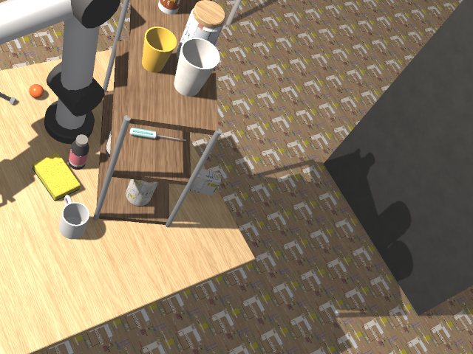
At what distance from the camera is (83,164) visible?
5.548 feet

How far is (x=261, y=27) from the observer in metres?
3.51

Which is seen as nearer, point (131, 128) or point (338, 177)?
point (131, 128)

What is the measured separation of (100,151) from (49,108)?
0.18 m

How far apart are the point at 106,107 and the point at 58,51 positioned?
131.7 centimetres

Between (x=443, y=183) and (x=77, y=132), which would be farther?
(x=443, y=183)

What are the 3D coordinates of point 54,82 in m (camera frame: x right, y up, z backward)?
(-0.461, 0.238, -1.584)

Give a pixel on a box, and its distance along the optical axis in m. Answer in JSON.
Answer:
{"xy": [206, 182], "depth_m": 1.735}

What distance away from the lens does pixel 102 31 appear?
312.4cm

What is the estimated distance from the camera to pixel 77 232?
61.64 inches

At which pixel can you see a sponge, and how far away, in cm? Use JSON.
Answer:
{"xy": [55, 176], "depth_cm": 163.4}

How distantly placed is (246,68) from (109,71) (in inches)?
64.45

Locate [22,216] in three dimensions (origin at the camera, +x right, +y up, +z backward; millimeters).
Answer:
(-540, -100, -1581)

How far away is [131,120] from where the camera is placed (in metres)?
1.27

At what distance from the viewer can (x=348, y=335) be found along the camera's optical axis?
2719 mm

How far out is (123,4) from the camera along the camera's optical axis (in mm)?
1544

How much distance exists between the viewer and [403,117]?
8.586ft

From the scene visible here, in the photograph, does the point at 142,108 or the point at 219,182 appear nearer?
the point at 142,108

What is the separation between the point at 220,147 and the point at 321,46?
39.89 inches
